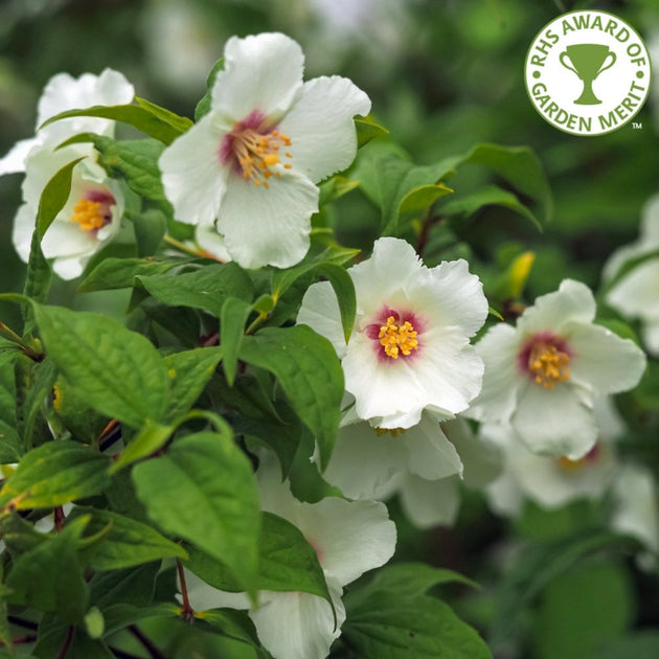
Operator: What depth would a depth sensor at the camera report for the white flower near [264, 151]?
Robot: 12.7 inches
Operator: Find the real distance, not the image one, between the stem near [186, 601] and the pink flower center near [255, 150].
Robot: 3.7 inches
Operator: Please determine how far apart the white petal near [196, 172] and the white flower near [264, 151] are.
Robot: 0.6 inches
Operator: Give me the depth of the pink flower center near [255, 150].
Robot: 12.7 inches
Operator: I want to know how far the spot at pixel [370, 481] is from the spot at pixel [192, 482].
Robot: 2.6 inches
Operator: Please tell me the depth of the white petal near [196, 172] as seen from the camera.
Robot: 12.4 inches
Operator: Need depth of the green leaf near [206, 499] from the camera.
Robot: 10.8 inches
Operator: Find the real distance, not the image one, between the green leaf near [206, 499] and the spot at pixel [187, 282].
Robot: 2.5 inches
